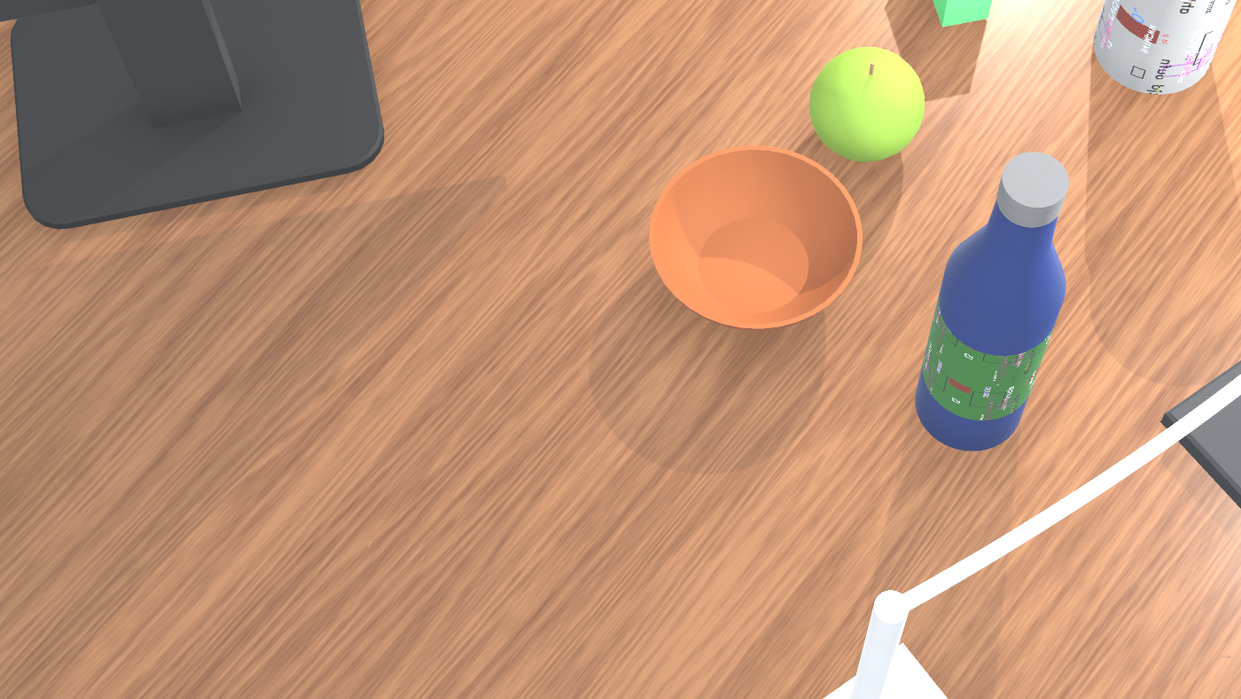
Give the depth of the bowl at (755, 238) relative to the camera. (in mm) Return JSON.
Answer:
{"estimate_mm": 1106}
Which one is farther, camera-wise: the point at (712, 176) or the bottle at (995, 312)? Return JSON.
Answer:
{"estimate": "point at (712, 176)"}
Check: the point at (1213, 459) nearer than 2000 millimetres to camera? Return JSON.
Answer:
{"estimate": true}
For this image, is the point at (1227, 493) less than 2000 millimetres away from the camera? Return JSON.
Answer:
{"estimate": true}
